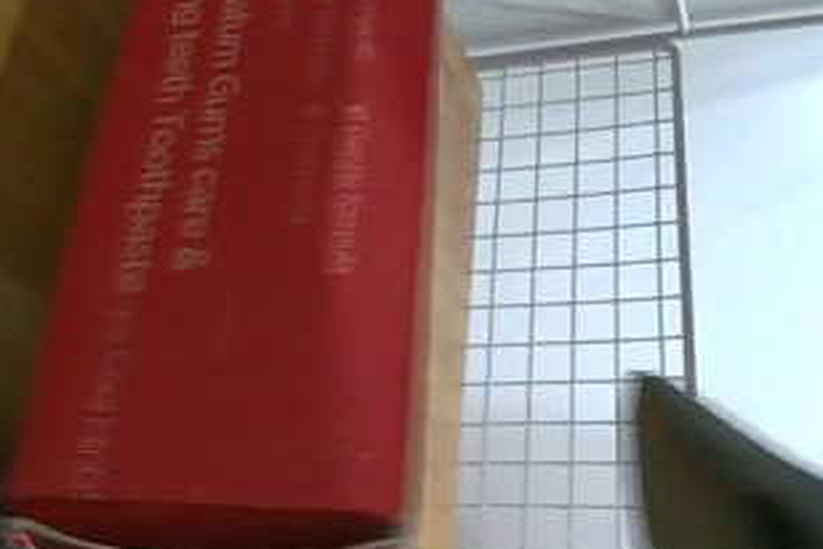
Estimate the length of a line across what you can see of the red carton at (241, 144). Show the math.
Physical span ~ 3.7 cm
Edges: (99, 136), (428, 155)
Span in pixels = sqrt((428 - 99)**2 + (155 - 136)**2) = 330 px
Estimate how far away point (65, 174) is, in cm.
14.3
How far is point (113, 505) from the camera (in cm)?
9.3
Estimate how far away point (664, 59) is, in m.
0.350
